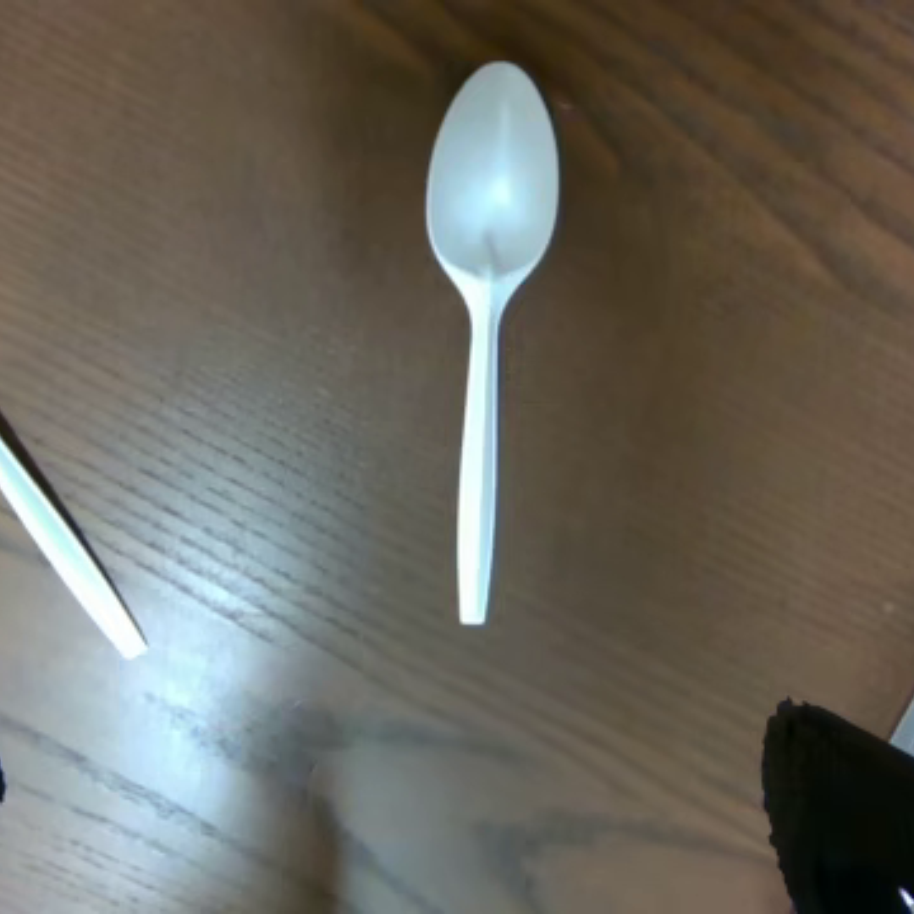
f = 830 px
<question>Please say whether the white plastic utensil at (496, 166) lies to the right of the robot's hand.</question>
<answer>yes</answer>
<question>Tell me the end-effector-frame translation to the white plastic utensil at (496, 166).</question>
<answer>right: 1.4 inches, up: 1.7 inches, forward: 6.9 inches</answer>
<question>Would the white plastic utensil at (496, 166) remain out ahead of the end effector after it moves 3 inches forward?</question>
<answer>yes</answer>
